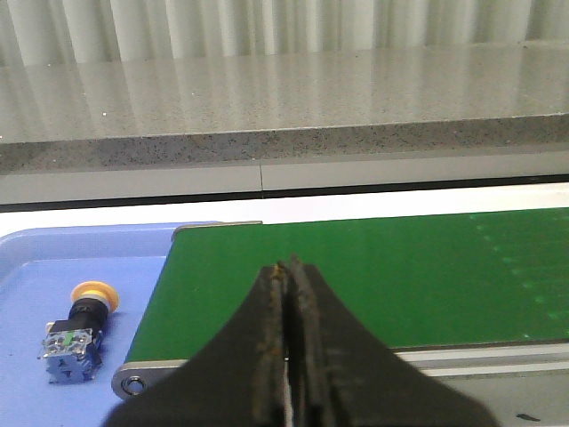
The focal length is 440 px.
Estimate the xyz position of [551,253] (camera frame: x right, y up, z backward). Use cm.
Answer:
(19.0, -4.1, -31.6)

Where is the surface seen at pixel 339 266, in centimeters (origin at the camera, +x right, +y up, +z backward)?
(3.9, -5.1, -31.4)

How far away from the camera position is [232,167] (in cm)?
54.1

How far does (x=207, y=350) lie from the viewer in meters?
0.07

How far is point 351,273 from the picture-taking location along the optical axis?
1.003 ft

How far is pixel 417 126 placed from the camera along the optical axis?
0.52 metres

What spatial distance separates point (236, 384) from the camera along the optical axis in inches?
2.37

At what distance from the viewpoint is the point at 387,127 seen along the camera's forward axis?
521 mm

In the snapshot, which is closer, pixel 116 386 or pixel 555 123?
pixel 116 386

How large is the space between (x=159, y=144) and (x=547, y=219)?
1.327 ft

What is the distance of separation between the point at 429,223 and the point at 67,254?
1.139 ft

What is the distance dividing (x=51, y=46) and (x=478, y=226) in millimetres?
989

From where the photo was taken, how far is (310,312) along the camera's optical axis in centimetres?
8.6

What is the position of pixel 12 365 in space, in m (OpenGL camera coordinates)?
(-0.204, -0.126, -0.330)

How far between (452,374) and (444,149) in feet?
1.12

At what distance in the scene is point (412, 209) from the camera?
0.51 meters

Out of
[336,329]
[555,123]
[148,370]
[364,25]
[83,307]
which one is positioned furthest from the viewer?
[364,25]

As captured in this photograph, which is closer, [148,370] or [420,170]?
[148,370]

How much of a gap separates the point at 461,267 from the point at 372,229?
0.07m

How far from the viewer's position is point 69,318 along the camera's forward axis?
0.33m

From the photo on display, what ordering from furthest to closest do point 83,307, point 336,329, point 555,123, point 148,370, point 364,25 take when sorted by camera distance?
point 364,25, point 555,123, point 83,307, point 148,370, point 336,329

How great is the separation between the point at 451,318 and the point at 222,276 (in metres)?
0.15
